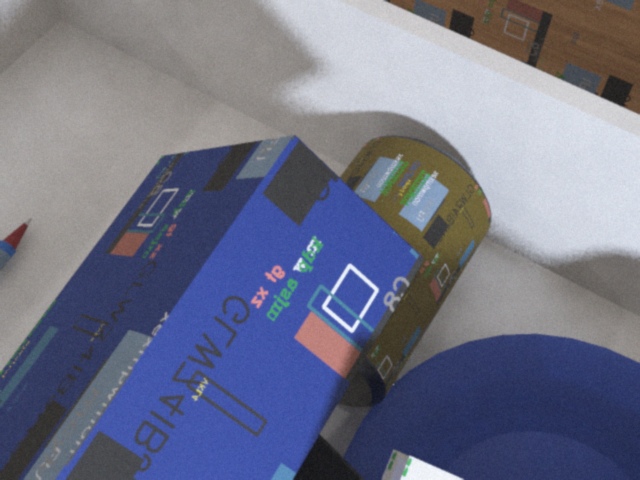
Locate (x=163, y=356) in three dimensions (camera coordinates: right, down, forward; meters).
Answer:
(-0.044, 0.033, 0.246)

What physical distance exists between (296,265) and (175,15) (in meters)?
0.243

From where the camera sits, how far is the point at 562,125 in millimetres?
365

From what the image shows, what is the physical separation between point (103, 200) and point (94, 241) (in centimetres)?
2.6

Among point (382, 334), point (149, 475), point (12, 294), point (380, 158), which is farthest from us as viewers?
point (12, 294)

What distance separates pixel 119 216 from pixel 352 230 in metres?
0.112

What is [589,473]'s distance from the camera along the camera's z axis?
389 mm

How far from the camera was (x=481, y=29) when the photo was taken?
2.587ft

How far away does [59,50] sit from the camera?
0.523 meters

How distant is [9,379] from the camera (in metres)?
0.312

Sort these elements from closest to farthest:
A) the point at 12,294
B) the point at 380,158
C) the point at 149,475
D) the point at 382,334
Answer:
the point at 149,475 → the point at 382,334 → the point at 380,158 → the point at 12,294

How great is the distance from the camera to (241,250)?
0.847 ft

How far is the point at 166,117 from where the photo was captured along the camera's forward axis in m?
0.497

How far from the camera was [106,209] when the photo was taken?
46.4 cm

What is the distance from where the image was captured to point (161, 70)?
1.687 ft

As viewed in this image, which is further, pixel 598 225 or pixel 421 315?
pixel 598 225

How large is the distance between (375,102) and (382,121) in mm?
12

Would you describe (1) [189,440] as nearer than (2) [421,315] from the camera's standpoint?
Yes

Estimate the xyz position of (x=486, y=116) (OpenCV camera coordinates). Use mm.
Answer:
(74, -55, 387)

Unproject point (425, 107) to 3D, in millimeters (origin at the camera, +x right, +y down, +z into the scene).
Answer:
(49, -62, 406)

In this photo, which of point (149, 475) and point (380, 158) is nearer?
point (149, 475)

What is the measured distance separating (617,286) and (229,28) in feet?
0.769

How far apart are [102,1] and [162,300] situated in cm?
29.2
